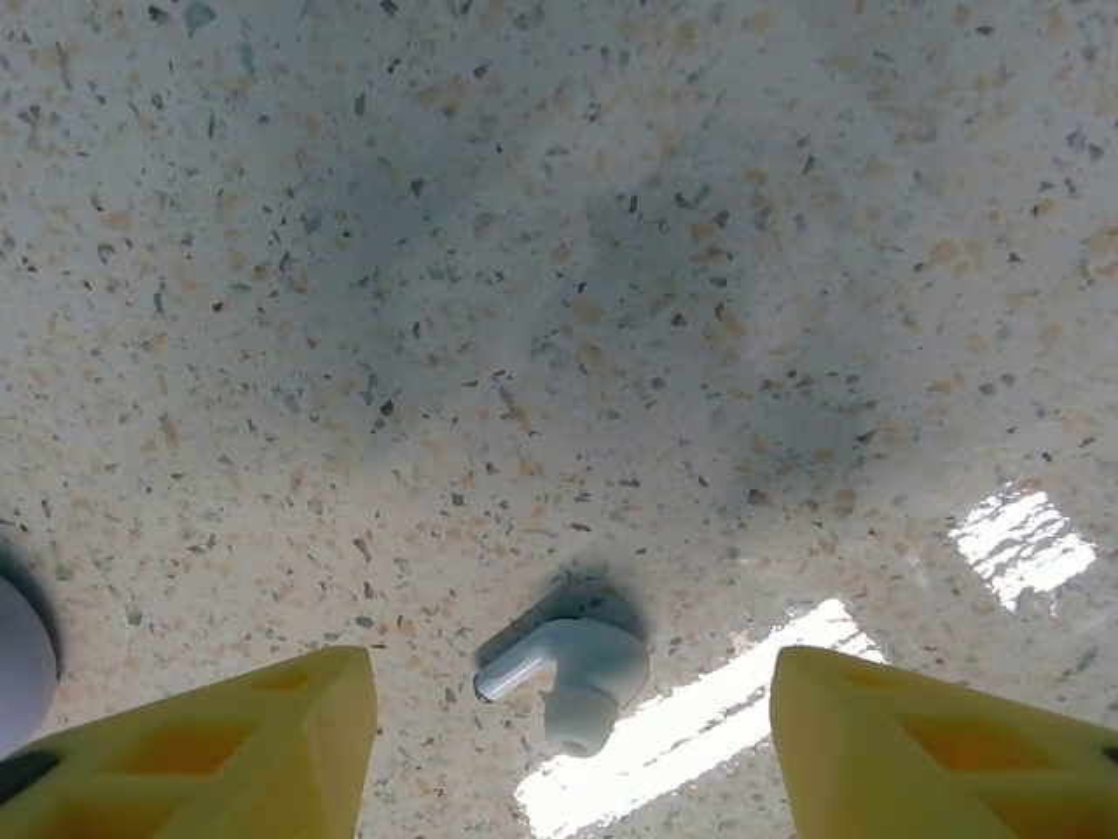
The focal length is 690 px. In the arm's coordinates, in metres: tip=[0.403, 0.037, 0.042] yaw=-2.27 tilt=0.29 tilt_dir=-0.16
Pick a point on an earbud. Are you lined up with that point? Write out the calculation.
Earbud: pixel (600, 659)
Spot straight below the gripper: (596, 583)
Offset right in the image ≈ 0.001 m
Offset up in the image ≈ -0.011 m
Image right, in the arm's axes = (cos(yaw), sin(yaw)) = (cos(-2.27), sin(-2.27)) = (-0.644, -0.765)
Image up, in the arm's axes = (-sin(yaw), cos(yaw)) = (0.765, -0.644)
Move = offset right × image right + offset up × image up = 0.001 × (-0.644, -0.765) + (-0.011) × (0.765, -0.644) = (-0.009, 0.006) m
Goal = tip + move = (0.403, 0.037) + (-0.009, 0.006) = (0.394, 0.043) m
Length of the move = √((-0.009)² + 0.006²) = 0.011 m
Lined up (within 0.02 m)? 0.011 < 0.02, so yes
